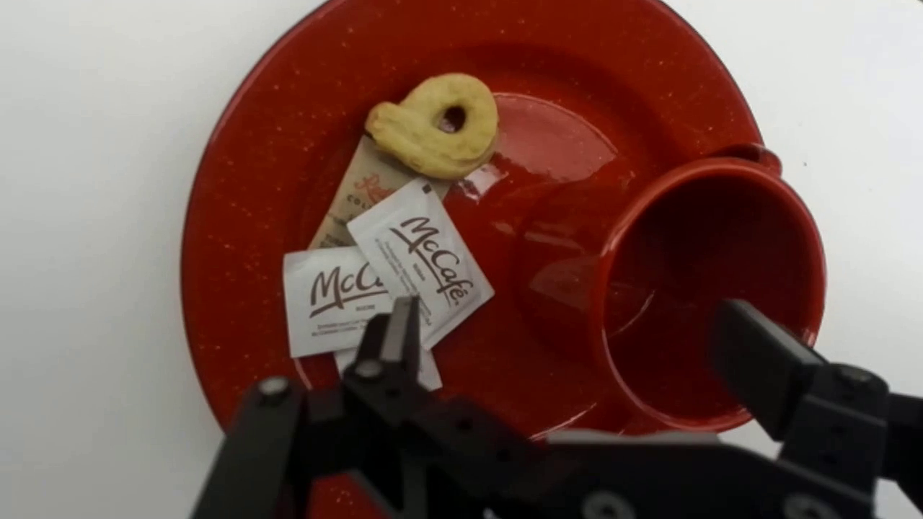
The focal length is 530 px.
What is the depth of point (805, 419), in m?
0.095
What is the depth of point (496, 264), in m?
0.244
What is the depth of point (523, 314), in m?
0.247
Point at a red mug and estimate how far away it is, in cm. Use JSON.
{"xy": [632, 258], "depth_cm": 25.4}
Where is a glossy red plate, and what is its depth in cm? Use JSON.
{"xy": [610, 81], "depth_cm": 23.4}
